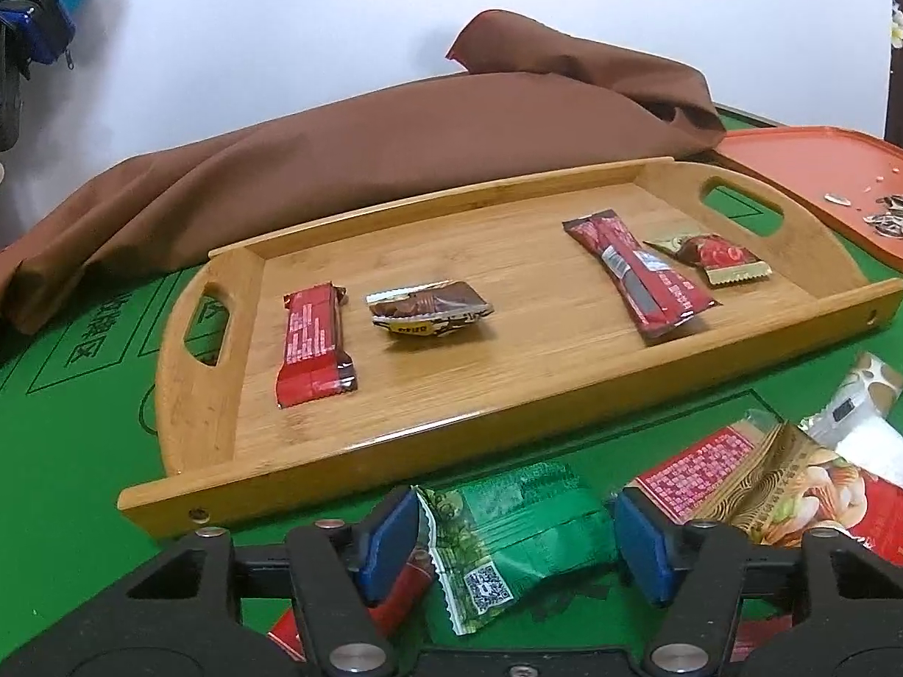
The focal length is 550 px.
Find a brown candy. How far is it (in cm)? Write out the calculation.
Location: (428, 310)
Opposite edges: (372, 318), (487, 302)
Apparent size = √((487 − 372)² + (318 − 302)²) = 116 px
Real size ≈ 5.5 cm
Depth = focal length × real size ÷ apparent size = 550 × 5.5 ÷ 116 = 26.1 cm
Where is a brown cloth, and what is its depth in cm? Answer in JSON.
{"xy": [305, 152], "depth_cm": 41.7}
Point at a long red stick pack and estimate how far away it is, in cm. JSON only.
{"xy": [640, 275], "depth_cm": 26.9}
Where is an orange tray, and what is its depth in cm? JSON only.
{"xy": [894, 160], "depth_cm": 50.6}
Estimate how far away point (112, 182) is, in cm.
41.2
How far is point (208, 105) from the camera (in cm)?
77.0
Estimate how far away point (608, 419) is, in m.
0.22
